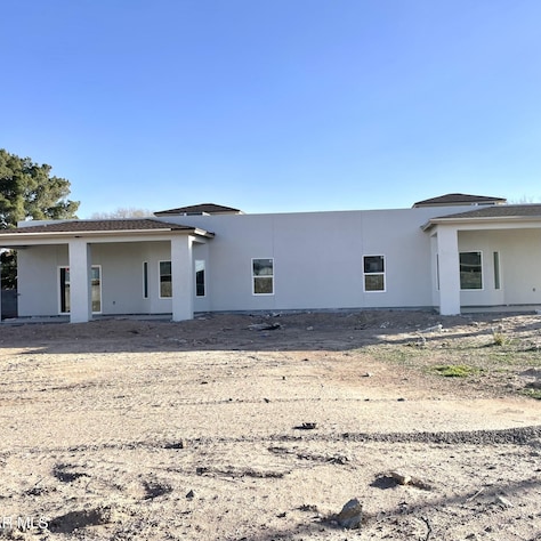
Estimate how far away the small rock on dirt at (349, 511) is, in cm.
377.3
